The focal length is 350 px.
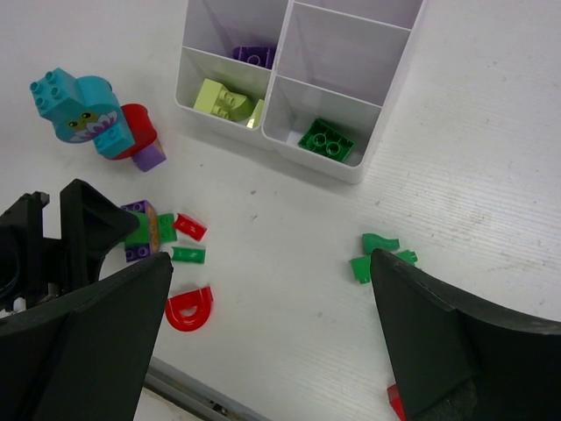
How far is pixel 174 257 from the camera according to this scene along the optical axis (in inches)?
14.70

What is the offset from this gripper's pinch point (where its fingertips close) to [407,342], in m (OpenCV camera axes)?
(0.044, 0.021, -0.043)

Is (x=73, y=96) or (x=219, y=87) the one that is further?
(x=219, y=87)

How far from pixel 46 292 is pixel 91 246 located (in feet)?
0.155

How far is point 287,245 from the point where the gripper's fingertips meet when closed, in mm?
212

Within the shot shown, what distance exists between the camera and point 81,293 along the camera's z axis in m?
0.097

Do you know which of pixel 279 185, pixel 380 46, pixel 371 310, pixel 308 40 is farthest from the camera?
pixel 279 185

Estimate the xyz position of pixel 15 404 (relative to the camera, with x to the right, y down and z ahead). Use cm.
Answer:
(-5.0, 3.6, 6.5)

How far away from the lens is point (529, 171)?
316 millimetres

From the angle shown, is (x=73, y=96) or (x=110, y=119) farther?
(x=110, y=119)

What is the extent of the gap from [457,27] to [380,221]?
0.212m

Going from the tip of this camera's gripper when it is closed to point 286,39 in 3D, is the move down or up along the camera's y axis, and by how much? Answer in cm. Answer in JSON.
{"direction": "up", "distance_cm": 15.9}

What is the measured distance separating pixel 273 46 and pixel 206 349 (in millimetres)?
322

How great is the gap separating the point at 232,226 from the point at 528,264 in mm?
285

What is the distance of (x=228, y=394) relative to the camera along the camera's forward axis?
14.03 inches

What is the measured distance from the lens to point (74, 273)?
0.234 metres

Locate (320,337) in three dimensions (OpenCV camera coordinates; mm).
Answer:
(38, 123, 342)

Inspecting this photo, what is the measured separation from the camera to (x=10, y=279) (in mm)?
223

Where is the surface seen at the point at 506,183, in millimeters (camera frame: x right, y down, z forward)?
(209, -27, 319)

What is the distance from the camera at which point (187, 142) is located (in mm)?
401

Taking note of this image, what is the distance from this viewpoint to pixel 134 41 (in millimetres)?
434

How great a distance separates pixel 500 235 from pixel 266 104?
9.60 inches

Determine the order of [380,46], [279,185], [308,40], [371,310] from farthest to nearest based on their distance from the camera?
1. [279,185]
2. [371,310]
3. [308,40]
4. [380,46]

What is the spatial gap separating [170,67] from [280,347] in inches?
13.69

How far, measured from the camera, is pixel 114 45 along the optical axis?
0.441 meters

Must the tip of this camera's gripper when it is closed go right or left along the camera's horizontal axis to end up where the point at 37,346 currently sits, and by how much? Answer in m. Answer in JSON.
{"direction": "left", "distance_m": 0.044}

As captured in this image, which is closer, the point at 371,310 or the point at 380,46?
the point at 380,46
